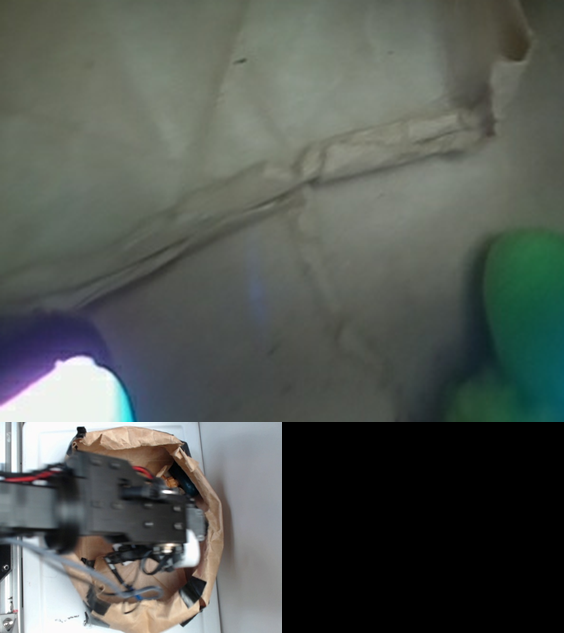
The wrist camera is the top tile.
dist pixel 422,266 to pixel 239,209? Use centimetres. Roughly 3.8 centimetres.
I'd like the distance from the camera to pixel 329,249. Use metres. Roughly 0.125 metres.
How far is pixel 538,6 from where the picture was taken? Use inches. Roughly 4.7 inches.
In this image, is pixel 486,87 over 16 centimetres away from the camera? No.
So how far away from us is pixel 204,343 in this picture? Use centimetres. Roughly 12.7 centimetres.
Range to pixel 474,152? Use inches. Roughly 4.8 inches.
